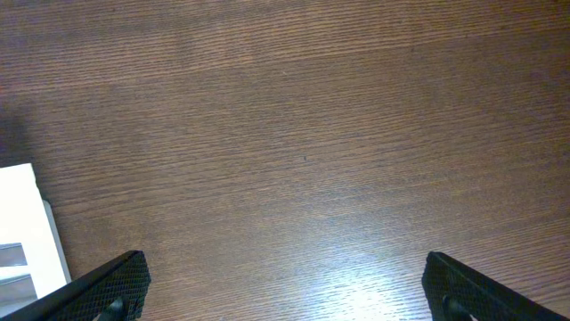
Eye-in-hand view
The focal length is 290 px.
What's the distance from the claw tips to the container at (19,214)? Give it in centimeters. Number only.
18.4
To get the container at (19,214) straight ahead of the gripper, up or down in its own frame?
down
